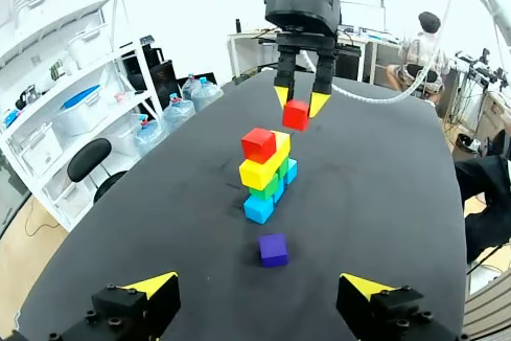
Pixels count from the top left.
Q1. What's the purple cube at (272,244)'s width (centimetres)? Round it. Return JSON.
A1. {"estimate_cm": 3}

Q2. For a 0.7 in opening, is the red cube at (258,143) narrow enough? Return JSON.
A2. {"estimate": false}

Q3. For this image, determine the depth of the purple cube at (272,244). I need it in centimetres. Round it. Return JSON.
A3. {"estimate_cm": 26}

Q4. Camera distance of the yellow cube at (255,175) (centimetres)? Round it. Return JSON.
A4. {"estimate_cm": 26}

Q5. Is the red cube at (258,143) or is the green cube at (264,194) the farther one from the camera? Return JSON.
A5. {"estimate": "green cube"}

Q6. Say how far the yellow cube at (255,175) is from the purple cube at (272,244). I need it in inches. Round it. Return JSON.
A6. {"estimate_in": 3}

